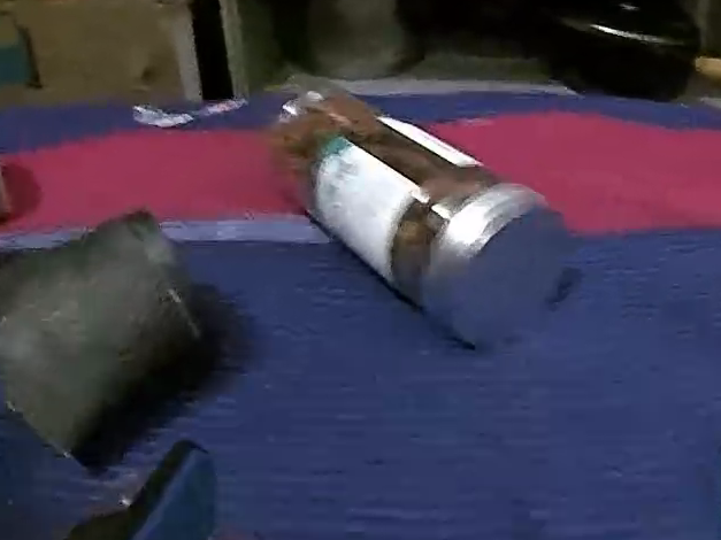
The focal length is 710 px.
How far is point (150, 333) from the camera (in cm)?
21.1
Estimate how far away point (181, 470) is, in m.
0.099
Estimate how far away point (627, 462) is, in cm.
20.9
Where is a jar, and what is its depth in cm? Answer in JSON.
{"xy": [466, 243], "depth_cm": 23.1}
